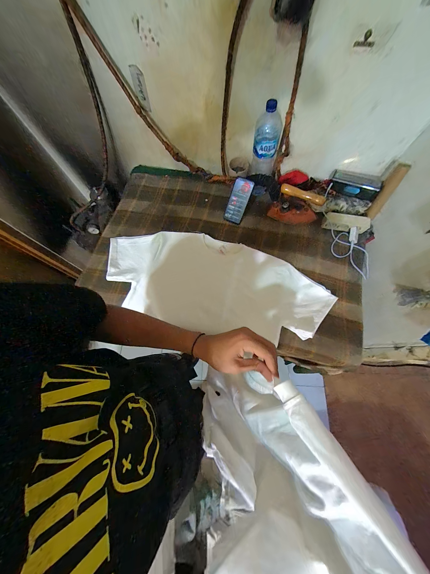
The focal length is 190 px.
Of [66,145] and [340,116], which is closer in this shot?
[340,116]

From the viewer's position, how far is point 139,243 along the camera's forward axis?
0.756m

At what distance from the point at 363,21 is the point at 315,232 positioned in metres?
0.511

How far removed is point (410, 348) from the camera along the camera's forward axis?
1.981 ft

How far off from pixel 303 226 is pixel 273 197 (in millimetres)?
169

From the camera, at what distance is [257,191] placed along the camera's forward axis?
75.3cm

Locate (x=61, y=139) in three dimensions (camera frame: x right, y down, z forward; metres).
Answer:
(-0.786, -0.757, 0.972)

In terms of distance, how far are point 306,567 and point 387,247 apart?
86.3 cm

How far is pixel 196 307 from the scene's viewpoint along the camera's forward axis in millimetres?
714

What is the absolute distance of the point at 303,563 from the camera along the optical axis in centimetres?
16.5

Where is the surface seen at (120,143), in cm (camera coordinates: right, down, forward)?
(-49.1, -74.2, 98.2)

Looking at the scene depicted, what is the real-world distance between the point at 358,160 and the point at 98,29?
0.981m

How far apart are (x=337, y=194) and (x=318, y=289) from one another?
15.20 inches

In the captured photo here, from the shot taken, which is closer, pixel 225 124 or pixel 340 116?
pixel 340 116

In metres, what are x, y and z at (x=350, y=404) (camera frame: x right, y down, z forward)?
(0.994, 0.861, 1.394)

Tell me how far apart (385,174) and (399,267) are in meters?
0.348

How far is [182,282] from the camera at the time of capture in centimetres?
72.9

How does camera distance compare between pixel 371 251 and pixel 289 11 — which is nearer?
pixel 289 11

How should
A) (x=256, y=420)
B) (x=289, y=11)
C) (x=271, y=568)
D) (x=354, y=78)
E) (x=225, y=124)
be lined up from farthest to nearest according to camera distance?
(x=225, y=124) > (x=354, y=78) > (x=289, y=11) > (x=256, y=420) > (x=271, y=568)

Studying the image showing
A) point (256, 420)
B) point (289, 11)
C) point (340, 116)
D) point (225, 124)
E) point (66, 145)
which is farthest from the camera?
point (66, 145)

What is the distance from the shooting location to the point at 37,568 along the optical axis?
13.0cm

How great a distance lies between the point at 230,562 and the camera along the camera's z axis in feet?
0.584

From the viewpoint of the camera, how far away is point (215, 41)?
535 mm
